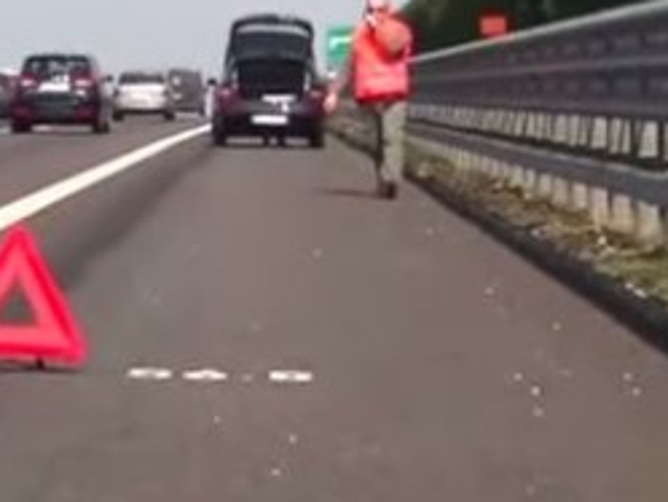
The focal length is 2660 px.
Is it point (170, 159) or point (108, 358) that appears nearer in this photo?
point (108, 358)

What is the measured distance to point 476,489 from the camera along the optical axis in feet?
25.2

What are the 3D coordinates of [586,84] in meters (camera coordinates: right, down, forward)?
(1.73, -1.14, 18.36)

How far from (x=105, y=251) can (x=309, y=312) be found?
4096 millimetres

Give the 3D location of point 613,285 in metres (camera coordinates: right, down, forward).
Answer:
(1.43, 0.18, 13.77)

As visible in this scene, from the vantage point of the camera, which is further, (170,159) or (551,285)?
(170,159)

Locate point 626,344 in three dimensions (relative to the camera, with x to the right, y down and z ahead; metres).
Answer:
(1.24, 0.40, 11.39)

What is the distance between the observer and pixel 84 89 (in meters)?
53.7

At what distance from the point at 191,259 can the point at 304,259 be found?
2.34 feet

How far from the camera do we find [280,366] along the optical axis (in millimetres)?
10538

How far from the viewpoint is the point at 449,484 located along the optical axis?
7.78m

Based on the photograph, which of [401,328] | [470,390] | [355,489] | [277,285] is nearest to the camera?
[355,489]

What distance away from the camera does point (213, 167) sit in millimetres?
32677

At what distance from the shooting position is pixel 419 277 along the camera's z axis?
49.0ft

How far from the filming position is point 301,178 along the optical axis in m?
29.4

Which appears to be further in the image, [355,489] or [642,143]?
[642,143]

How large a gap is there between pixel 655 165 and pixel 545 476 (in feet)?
24.1

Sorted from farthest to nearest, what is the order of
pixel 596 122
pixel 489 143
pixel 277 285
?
pixel 489 143 → pixel 596 122 → pixel 277 285

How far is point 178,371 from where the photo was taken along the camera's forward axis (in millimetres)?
10295

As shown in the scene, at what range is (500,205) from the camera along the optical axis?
22.0 meters

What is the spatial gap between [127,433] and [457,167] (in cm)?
2104

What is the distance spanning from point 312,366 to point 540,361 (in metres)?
0.95

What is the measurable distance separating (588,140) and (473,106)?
929 centimetres
